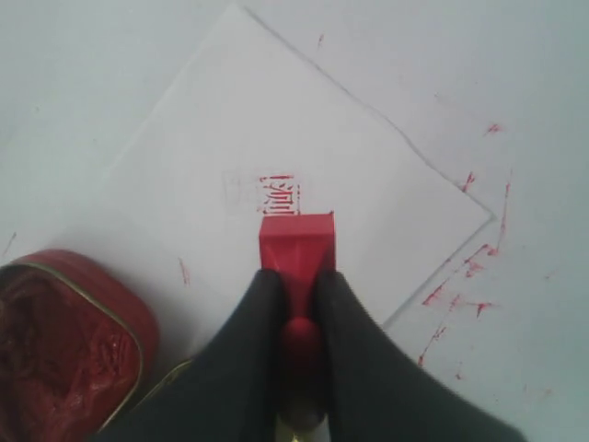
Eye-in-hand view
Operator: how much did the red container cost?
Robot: can't tell from the photo
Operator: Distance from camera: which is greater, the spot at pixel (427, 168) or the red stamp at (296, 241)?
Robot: the spot at pixel (427, 168)
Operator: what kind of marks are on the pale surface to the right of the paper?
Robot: red smudges and streaks
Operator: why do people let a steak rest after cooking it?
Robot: resting helps the meat hold onto its juices when you cut it.
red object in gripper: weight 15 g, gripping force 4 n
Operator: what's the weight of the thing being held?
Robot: the red object in the gripper weighs 15 g.
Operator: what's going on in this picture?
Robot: a gripper is holding a red object over a white sheet that has red ink marks on it, with a red container at the lower left and more red smudges on the surface around it.
